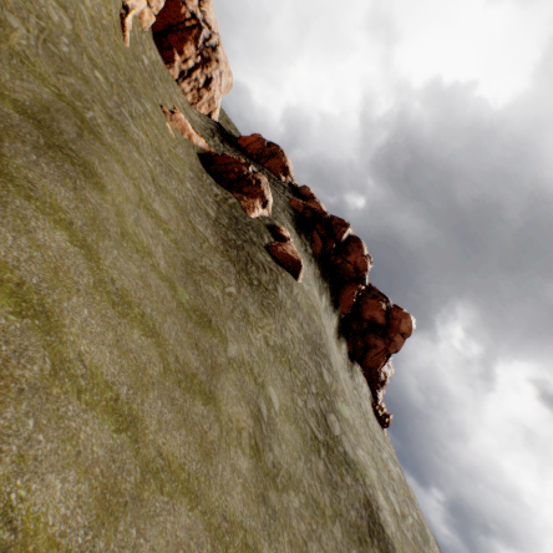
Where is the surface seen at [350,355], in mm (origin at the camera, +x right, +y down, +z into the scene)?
(7249, 7809, 38866)

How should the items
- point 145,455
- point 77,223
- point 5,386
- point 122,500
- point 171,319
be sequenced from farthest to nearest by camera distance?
point 171,319 → point 77,223 → point 145,455 → point 122,500 → point 5,386

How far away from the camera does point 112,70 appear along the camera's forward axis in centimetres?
2035

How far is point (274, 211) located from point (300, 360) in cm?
1365

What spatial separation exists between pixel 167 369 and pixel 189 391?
1.14m

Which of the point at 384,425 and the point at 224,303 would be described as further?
the point at 384,425

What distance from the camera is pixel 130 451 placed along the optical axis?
797cm

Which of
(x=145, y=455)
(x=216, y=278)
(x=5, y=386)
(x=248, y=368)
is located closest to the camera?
(x=5, y=386)

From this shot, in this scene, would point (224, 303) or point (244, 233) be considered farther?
point (244, 233)

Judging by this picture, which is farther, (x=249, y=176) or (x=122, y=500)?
(x=249, y=176)

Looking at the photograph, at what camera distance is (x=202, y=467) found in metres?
10.4

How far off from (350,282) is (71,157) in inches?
1108

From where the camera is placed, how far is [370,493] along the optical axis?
799 inches

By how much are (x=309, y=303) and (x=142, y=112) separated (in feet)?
49.5

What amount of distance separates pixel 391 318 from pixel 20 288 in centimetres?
4060

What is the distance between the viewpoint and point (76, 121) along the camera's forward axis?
43.6 ft

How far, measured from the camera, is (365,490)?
66.0ft

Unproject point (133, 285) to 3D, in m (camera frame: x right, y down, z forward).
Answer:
(-4.05, 0.28, 11.25)

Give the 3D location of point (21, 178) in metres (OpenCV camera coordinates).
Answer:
(-5.60, -2.13, 8.75)

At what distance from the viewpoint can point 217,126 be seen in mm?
40484

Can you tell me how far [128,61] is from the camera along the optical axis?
79.1ft

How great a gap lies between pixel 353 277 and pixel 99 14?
2602 cm

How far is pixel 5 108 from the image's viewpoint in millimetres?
10156
